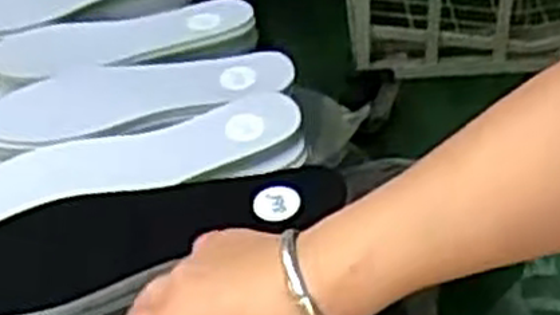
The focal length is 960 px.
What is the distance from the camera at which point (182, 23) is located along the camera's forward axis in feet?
2.515

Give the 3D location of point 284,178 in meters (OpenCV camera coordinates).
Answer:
(0.003, 0.013, 0.577)

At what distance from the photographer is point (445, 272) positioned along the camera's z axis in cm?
42.5

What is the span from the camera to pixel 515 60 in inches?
68.75

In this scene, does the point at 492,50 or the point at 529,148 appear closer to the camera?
the point at 529,148

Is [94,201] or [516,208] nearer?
[516,208]

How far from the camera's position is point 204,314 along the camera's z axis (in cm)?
43.9

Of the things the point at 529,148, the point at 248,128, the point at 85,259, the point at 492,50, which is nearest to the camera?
the point at 529,148

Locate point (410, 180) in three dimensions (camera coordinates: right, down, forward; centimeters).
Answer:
(5.7, 1.0, 42.6)

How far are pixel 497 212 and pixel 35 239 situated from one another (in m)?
0.277

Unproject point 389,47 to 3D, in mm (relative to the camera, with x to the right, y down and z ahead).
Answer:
(193, -195, 1706)

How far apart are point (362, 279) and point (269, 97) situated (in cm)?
27.2

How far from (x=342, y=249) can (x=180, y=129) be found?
0.877 feet

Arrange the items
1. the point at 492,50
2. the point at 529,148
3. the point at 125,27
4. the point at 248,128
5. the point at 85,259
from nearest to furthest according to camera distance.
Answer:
1. the point at 529,148
2. the point at 85,259
3. the point at 248,128
4. the point at 125,27
5. the point at 492,50

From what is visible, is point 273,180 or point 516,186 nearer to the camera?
point 516,186

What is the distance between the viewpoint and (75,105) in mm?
669

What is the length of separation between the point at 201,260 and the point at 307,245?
5.4 centimetres

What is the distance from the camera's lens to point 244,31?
76.1 centimetres

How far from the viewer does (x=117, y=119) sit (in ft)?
2.197

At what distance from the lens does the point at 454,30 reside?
179.3 centimetres

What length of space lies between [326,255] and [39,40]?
416mm

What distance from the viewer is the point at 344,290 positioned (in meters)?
0.423

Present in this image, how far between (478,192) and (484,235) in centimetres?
1.8
